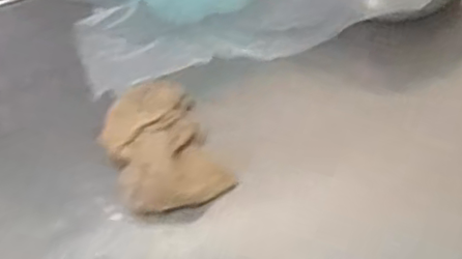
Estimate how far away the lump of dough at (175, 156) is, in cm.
84.1
